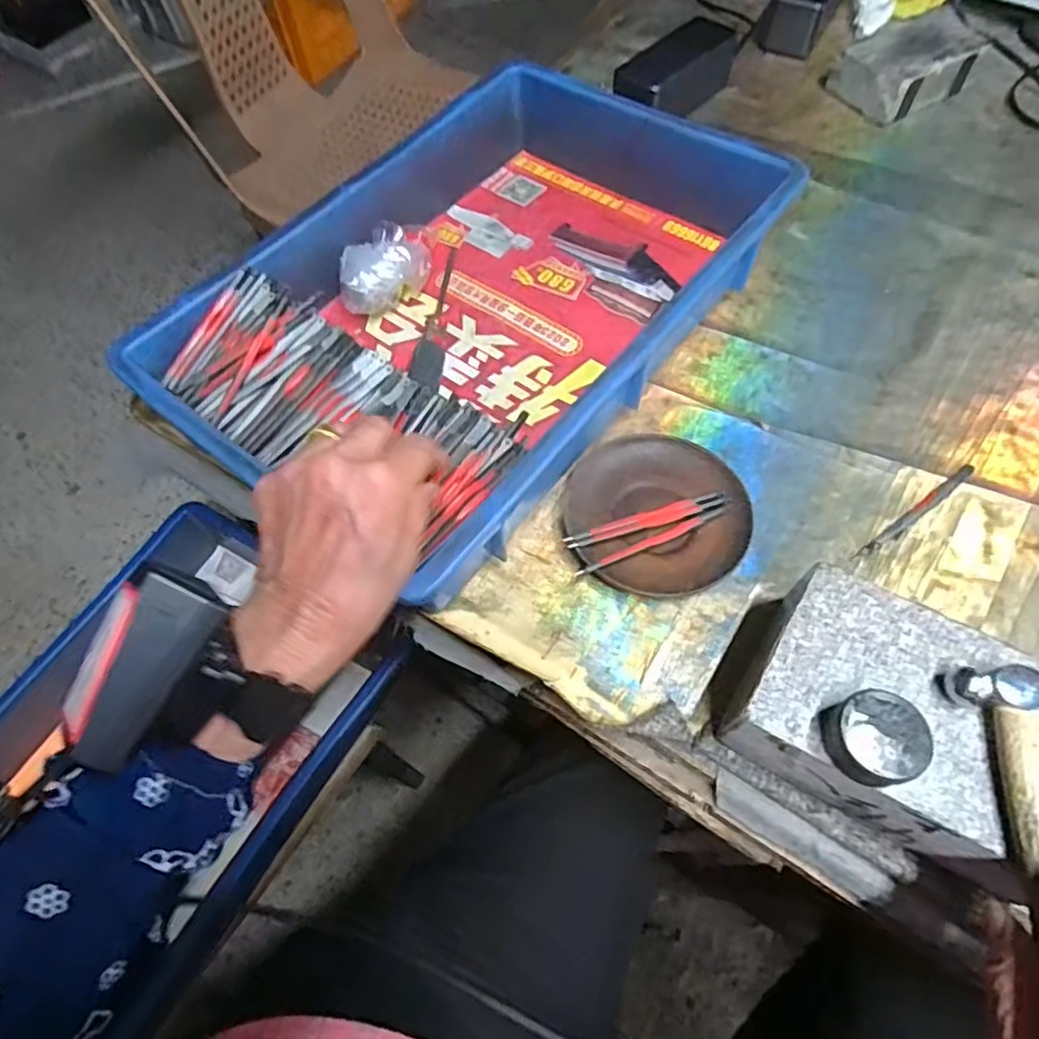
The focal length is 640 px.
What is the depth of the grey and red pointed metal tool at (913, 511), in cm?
40.6
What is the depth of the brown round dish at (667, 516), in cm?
40.9
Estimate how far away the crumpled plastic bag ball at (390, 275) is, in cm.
50.1
